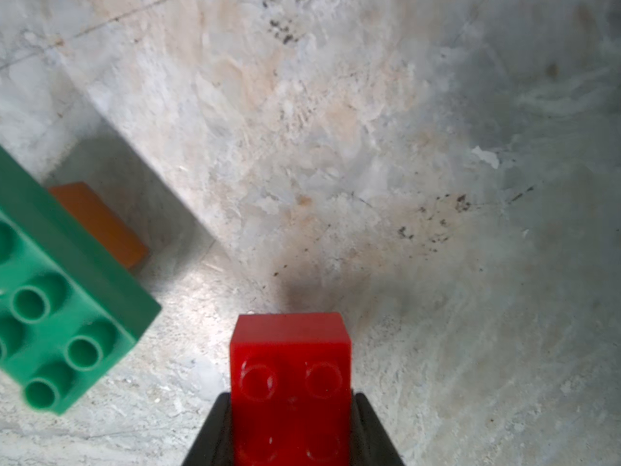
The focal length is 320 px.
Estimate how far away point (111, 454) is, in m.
0.14
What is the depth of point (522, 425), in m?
0.14
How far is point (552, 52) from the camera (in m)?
0.11
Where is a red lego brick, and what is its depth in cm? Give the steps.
Location: (290, 351)
Edge pixels: (232, 415), (349, 415)
Size in pixels = 349 - 232 = 117 px
True size: about 3.0 cm
Depth = focal length * true size / size in pixels = 320 * 3.0 / 117 = 8.2 cm
